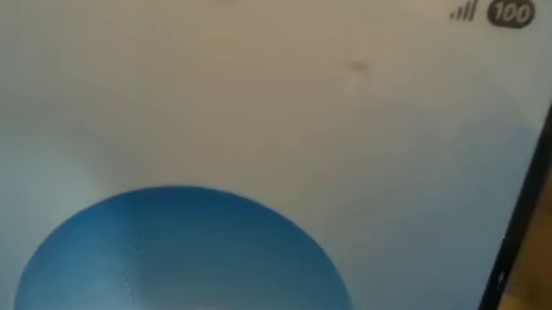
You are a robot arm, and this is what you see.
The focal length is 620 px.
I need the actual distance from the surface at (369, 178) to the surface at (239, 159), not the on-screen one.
About 0.015 m.

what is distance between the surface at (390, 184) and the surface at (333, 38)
About 0.018 m.

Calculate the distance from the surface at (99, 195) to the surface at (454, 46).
About 0.042 m.

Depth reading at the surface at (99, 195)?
About 0.070 m.

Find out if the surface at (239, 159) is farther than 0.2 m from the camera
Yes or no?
No.

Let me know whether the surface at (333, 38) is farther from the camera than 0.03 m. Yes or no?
Yes.

